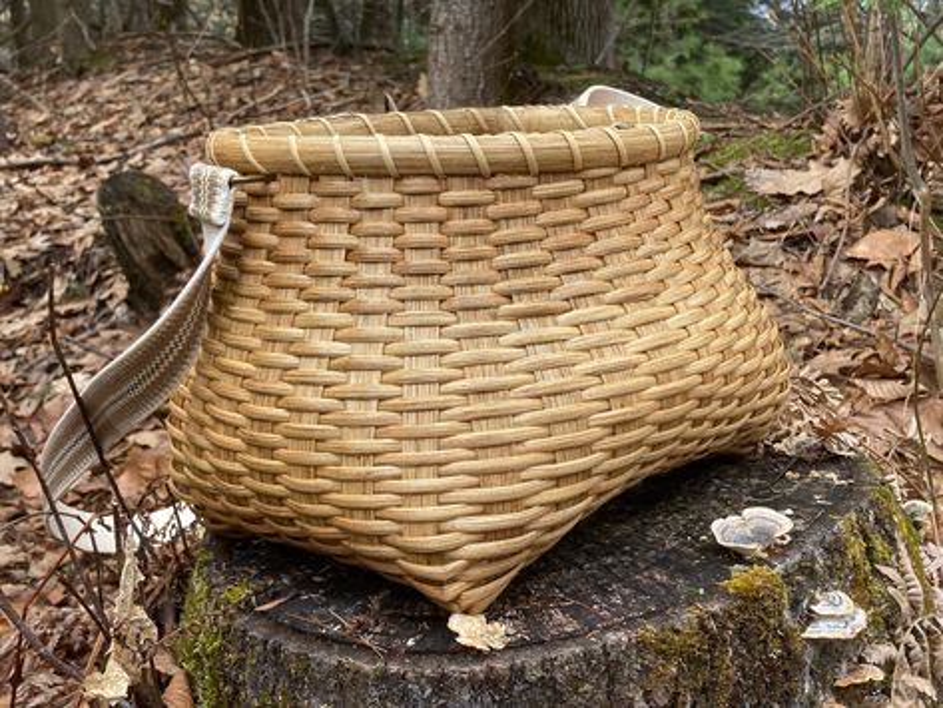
Looking at the woven basket, how wide is it?
Answer: roughly 11.7 in
Looking at the dead stick at (88, 417), how wide is it?
Answer: roughly 0.2 in
Which object has the greater depth, the tree stump at (146, 236) or the dead stick at (88, 417)?
Answer: the tree stump
Depth to the basket rim, please.
Answer: roughly 32.5 in
When you look at this picture and think about how far things are from the camera, which would you say is nearer, the woven basket or the fallen leaf at (804, 178)?
Answer: the woven basket
what is distance of the canvas shoulder strap to the camera
Answer: roughly 34.6 in
Give the true size of the basket rim along its longest axis.
Answer: roughly 10.0 in
